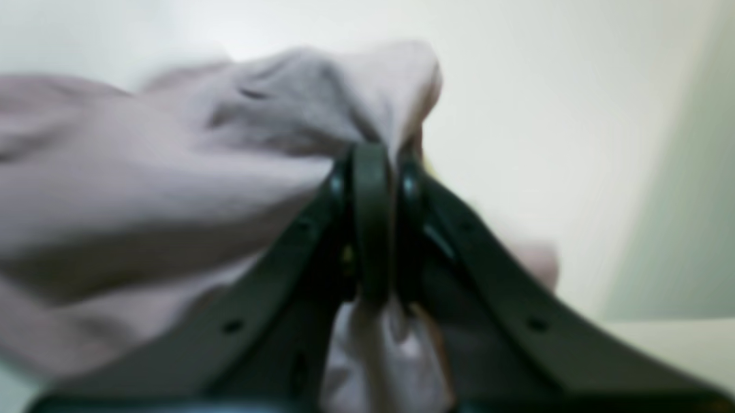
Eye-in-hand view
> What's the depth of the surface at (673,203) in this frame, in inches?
The depth of the surface at (673,203) is 9.4 in.
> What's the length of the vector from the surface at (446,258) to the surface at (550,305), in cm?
In the real scene, the surface at (446,258) and the surface at (550,305) are separated by 2.4 cm, point to point.
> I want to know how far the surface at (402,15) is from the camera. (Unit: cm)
The range from the camera to the surface at (402,15) is 24.3 cm.
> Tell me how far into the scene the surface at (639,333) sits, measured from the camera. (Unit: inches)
The surface at (639,333) lies at roughly 8.7 in from the camera.
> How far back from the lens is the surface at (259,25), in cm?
Along the camera's viewing axis, the surface at (259,25) is 23.1 cm out.
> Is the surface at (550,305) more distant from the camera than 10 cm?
No
